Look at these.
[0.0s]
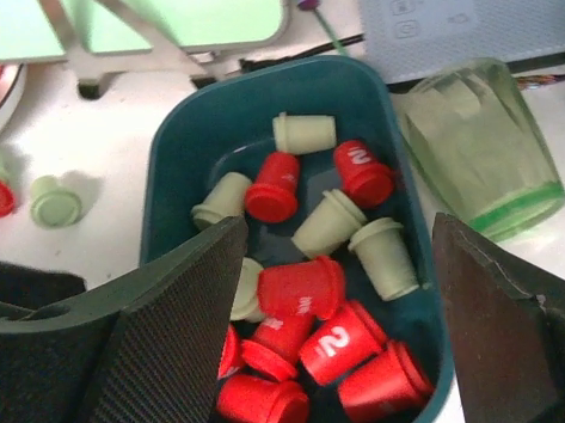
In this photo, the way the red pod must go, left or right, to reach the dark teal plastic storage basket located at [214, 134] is left.
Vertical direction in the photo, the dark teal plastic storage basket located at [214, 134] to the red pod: down.
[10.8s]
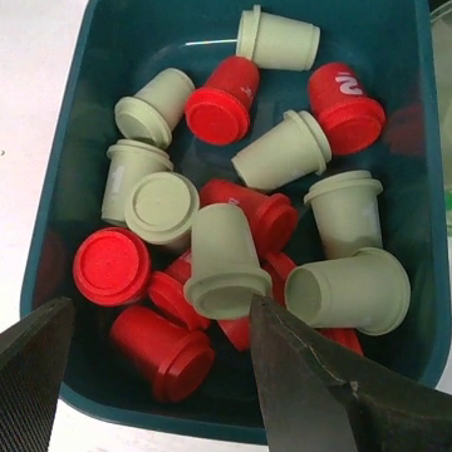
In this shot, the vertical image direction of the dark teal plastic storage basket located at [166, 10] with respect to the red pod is up.
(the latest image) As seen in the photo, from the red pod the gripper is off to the left.
